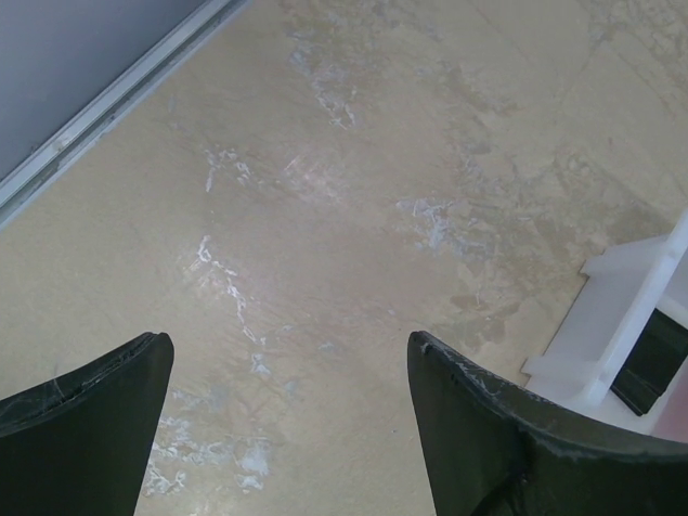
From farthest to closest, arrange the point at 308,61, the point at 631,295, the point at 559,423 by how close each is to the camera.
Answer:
1. the point at 308,61
2. the point at 631,295
3. the point at 559,423

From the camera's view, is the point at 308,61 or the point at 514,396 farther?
the point at 308,61

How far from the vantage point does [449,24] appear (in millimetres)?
380

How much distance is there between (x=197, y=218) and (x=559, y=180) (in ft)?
0.913

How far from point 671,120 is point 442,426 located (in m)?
0.412

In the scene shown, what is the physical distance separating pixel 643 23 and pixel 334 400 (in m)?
0.407

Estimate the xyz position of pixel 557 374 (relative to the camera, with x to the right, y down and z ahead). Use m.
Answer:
(0.141, 0.077, 0.317)

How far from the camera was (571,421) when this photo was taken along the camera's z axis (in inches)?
3.20

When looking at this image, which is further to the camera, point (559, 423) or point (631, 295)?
point (631, 295)

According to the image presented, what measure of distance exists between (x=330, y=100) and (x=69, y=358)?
0.844 ft

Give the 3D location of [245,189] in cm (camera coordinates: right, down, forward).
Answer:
(-7.1, -4.9, 32.9)

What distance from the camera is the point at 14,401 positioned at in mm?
83

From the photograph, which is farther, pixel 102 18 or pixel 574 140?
pixel 574 140

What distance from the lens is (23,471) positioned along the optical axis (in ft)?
0.222

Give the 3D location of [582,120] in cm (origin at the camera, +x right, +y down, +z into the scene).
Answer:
(19.1, -11.0, 38.8)

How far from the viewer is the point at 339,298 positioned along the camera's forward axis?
32.9cm

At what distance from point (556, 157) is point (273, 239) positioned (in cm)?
23.2

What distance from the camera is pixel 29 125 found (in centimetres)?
31.9

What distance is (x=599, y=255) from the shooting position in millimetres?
371

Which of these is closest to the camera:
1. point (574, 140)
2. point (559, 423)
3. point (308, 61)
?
point (559, 423)

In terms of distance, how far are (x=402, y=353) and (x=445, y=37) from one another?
0.251 m

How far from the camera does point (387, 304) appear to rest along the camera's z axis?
1.099 feet

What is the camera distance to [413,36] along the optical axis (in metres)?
0.372
